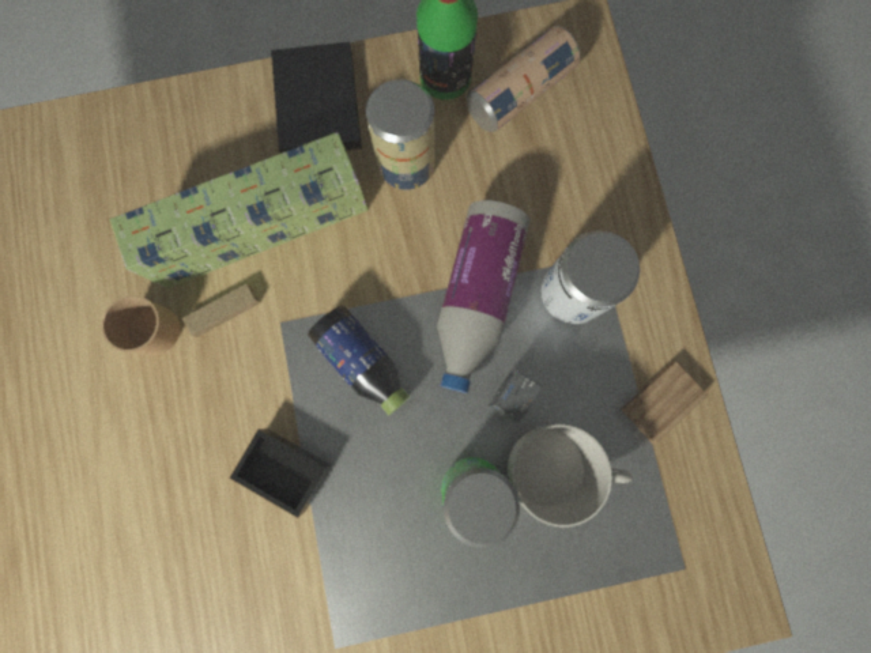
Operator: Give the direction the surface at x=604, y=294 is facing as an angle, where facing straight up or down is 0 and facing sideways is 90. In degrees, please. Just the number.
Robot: 2
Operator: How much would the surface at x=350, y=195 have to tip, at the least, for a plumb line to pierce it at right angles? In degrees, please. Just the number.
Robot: 90
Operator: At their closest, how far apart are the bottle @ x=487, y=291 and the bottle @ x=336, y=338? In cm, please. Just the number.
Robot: 3.4
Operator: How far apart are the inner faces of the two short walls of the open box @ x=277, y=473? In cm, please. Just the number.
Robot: 7.1
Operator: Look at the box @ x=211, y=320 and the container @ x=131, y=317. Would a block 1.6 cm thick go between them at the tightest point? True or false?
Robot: false
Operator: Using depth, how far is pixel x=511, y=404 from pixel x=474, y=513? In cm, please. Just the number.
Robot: 11.5
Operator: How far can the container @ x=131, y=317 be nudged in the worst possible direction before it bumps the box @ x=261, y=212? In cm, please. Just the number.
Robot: 2.0
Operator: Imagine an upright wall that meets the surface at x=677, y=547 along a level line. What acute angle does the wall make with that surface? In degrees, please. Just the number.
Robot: 86
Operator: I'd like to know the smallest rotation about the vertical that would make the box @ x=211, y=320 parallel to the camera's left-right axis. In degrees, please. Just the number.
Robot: 30
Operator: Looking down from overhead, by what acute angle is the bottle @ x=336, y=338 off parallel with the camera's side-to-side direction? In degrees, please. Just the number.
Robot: 49
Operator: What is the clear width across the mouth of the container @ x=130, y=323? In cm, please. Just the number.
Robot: 5.5
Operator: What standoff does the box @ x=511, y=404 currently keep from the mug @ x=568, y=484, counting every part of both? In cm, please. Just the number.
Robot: 1.5
